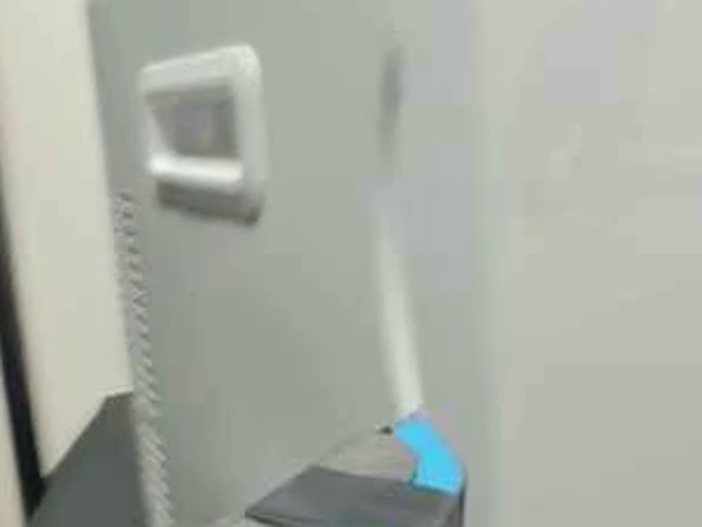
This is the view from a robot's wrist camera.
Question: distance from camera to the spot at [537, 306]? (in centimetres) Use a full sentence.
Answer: From the lens, the spot at [537, 306] is about 20cm away.

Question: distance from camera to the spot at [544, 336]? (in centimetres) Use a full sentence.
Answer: From the lens, the spot at [544, 336] is about 20cm away.

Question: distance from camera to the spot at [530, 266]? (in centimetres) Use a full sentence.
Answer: From the lens, the spot at [530, 266] is about 20cm away.

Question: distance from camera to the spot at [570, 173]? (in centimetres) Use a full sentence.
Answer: From the lens, the spot at [570, 173] is about 20cm away.

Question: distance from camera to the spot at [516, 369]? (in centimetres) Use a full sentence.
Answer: From the lens, the spot at [516, 369] is about 20cm away.

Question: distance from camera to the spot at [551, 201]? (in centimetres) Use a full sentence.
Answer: From the lens, the spot at [551, 201] is about 20cm away.

